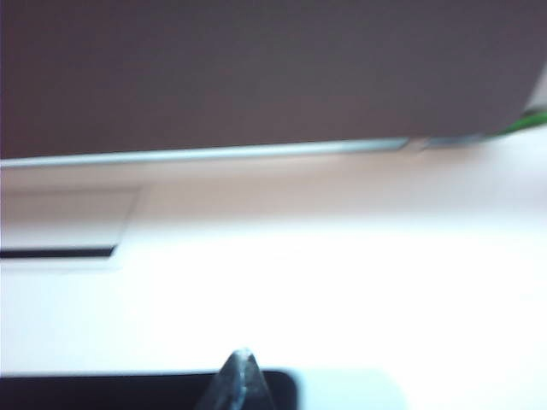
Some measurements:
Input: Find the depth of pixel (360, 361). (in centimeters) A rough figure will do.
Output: 31 centimeters.
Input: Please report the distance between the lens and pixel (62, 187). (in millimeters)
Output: 473 millimeters.
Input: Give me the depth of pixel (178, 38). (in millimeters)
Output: 351 millimeters.
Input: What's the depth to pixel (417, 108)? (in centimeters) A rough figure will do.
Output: 40 centimeters.
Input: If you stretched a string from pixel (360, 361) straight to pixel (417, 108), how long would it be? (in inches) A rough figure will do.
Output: 10 inches.
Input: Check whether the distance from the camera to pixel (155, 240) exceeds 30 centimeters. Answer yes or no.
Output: Yes.
